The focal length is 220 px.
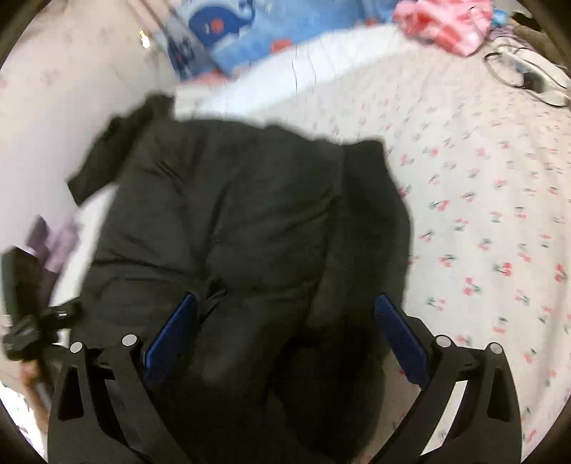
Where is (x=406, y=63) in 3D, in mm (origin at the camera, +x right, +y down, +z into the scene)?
(267, -371, 321)

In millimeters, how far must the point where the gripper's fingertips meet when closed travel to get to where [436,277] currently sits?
119

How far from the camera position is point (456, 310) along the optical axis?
0.119 metres

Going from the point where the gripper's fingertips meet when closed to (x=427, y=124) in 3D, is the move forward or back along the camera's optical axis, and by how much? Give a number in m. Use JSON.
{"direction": "forward", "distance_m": 0.089}

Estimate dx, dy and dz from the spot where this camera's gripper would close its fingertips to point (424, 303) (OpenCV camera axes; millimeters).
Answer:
(105, 17, 8)

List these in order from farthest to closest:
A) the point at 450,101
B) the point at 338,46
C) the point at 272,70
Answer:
the point at 272,70, the point at 338,46, the point at 450,101

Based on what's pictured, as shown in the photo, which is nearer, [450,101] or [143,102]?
[450,101]

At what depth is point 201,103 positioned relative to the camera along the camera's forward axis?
0.713 m

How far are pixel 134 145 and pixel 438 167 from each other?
85.7 centimetres

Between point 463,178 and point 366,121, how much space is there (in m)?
0.172

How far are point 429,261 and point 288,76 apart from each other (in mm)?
601

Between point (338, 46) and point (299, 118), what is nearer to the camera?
point (299, 118)

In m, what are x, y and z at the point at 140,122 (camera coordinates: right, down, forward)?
(-0.505, -0.385, 0.583)

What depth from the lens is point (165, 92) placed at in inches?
27.56

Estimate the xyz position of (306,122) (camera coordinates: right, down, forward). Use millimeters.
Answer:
(38, -192, 351)

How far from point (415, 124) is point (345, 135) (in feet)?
0.339

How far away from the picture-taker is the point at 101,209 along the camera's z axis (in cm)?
50.2

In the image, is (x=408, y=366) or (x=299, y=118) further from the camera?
(x=299, y=118)

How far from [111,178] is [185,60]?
0.663m

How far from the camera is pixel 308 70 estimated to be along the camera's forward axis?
489 mm

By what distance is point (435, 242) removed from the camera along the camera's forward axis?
0.154m

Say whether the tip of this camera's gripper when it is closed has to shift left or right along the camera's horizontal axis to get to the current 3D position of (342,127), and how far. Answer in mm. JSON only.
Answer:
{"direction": "right", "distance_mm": 85}

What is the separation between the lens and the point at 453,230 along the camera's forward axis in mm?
149

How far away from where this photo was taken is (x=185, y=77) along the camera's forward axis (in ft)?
2.664

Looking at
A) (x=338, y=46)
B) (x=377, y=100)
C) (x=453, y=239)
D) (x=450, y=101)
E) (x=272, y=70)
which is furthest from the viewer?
(x=272, y=70)

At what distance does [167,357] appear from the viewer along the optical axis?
70 millimetres

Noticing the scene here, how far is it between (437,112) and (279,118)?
299 millimetres
